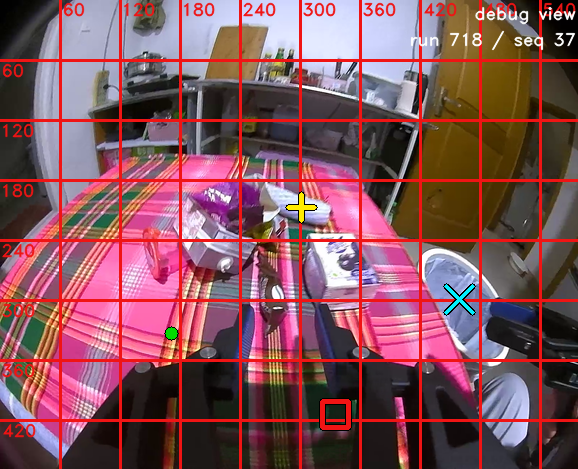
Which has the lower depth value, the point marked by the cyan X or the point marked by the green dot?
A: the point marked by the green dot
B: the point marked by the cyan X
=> A
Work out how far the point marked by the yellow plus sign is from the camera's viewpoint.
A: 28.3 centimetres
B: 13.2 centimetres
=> A
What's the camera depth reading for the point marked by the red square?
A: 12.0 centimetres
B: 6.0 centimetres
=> A
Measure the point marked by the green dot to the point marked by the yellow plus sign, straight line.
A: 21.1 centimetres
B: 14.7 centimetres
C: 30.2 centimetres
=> A
